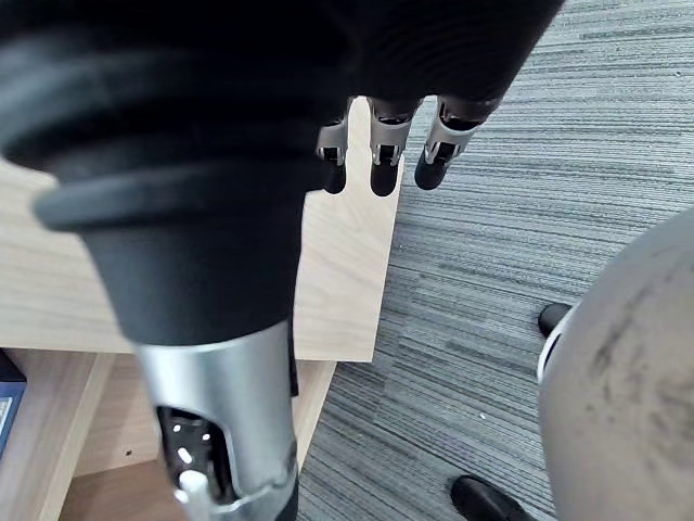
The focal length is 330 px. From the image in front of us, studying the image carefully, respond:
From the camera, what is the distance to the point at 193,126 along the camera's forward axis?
4.4cm

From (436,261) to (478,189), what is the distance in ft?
0.529

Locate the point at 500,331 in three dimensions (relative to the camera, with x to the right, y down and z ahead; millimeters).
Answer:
(278, 99, 559)

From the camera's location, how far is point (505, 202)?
606 millimetres

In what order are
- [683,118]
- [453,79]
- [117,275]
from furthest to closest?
1. [683,118]
2. [453,79]
3. [117,275]

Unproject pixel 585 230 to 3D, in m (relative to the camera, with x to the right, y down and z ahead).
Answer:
(0.406, -0.071, 0.534)

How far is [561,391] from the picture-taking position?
0.371 ft

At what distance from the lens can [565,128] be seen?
1.914 ft

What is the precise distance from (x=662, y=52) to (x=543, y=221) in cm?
34.7

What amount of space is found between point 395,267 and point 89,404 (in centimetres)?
53.4

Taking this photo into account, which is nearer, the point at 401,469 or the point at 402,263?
the point at 401,469

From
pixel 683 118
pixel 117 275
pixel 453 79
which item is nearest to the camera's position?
pixel 117 275

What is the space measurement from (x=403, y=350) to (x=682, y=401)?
1.861 ft

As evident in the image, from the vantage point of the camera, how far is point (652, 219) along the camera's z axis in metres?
0.493

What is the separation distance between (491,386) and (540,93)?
21.77 inches

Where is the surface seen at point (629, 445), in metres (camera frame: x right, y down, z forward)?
(0.078, 0.046, 0.085)

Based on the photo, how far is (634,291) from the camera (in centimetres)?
10.5

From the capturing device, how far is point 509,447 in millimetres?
514

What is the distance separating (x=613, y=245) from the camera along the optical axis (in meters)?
0.512

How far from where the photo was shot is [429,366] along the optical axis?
0.602m

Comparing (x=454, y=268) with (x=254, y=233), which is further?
(x=454, y=268)

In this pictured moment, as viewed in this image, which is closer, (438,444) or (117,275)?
(117,275)

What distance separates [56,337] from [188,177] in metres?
0.203
